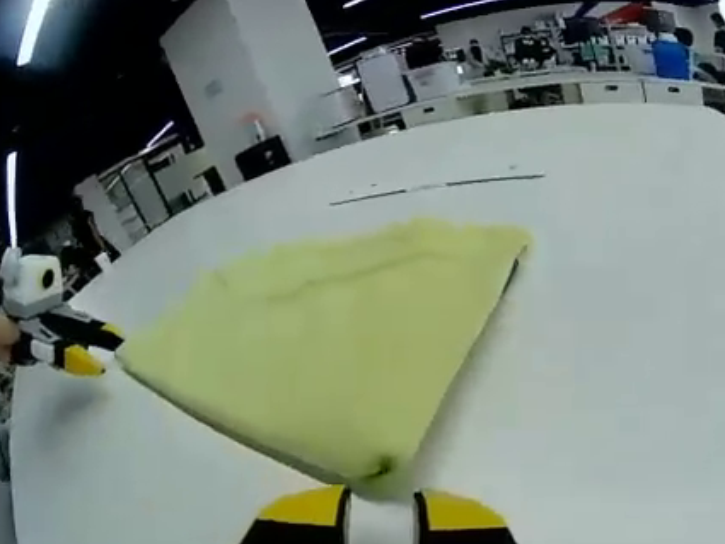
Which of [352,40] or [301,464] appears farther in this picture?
[352,40]

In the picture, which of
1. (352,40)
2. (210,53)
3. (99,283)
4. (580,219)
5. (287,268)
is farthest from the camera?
(352,40)

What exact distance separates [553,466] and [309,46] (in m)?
3.541

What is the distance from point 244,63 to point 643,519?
3.145 m

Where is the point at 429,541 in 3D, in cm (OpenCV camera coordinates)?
(1.6, 6.6, 6.9)

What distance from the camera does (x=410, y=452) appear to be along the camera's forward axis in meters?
0.127

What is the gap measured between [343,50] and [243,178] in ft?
13.799

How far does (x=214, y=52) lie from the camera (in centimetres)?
246.8

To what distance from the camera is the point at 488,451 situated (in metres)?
0.122

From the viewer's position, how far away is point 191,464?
170 millimetres

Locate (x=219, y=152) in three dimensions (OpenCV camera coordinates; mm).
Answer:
(-1322, -1142, 3045)

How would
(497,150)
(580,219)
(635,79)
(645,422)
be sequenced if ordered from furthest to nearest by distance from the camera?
(635,79), (497,150), (580,219), (645,422)

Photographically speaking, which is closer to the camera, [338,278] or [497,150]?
[338,278]

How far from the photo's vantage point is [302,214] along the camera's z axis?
55.1 centimetres

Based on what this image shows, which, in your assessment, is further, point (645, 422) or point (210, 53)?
point (210, 53)

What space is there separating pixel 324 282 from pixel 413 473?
0.628 ft

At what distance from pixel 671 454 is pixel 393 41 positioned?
7.167m

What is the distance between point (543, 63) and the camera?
14.366 feet

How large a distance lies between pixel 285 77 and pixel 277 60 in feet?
0.578

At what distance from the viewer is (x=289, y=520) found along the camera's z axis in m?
0.075

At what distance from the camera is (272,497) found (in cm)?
13.6

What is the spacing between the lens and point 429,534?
0.072 m

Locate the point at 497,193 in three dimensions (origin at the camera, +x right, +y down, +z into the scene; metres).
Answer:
(0.139, -0.085, 0.353)
